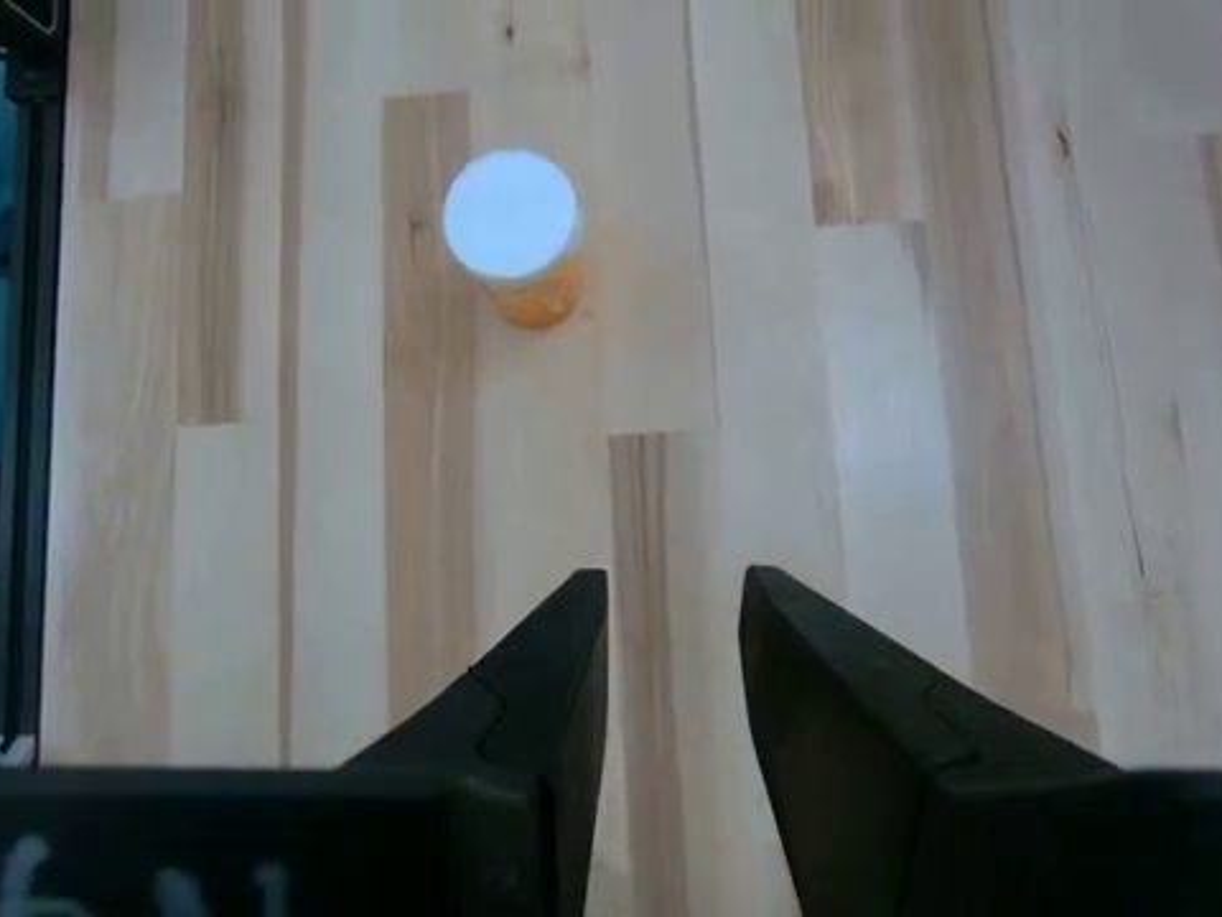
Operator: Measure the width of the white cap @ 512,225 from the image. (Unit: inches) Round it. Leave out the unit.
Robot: 2
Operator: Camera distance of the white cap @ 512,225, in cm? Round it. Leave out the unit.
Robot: 27
